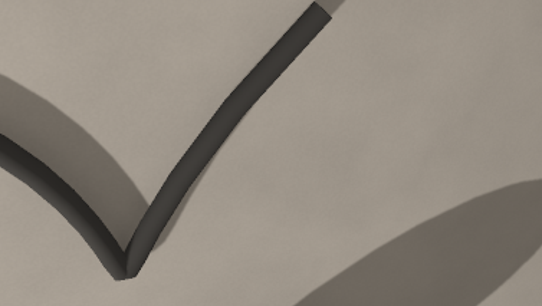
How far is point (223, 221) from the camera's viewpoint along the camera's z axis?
0.745 feet

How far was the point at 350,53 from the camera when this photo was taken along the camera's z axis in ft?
0.688

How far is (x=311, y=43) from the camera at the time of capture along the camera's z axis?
0.667ft

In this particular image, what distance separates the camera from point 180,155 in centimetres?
20.9
